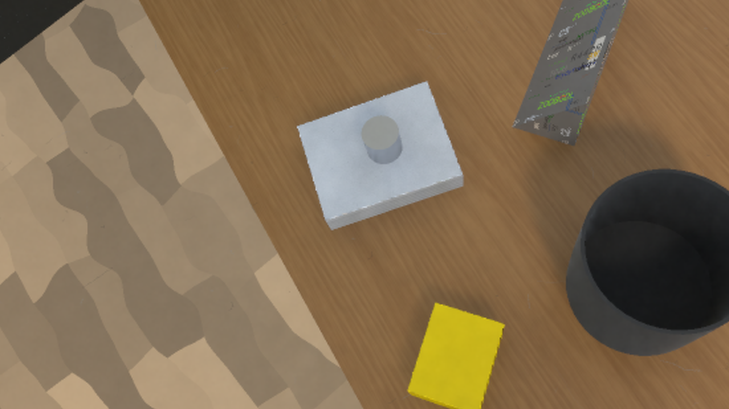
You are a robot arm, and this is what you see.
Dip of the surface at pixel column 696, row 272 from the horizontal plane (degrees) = 0
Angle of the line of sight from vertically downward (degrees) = 21
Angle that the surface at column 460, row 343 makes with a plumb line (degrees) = 90
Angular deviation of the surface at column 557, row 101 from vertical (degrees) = 35
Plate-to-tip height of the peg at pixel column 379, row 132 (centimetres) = 2
